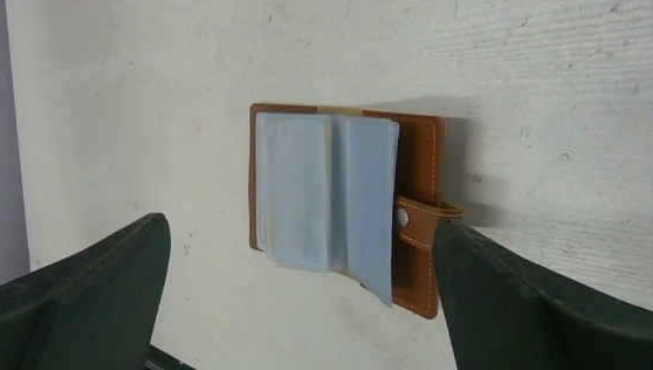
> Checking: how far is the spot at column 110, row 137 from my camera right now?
Approximately 49.2 cm.
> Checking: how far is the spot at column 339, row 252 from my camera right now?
Approximately 31.2 cm.
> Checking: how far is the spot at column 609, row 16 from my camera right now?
Approximately 21.3 cm.
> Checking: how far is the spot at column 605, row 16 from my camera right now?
Approximately 21.4 cm.
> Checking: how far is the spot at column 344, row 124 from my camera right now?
Approximately 29.6 cm.
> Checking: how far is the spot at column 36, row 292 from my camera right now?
Approximately 8.6 cm.
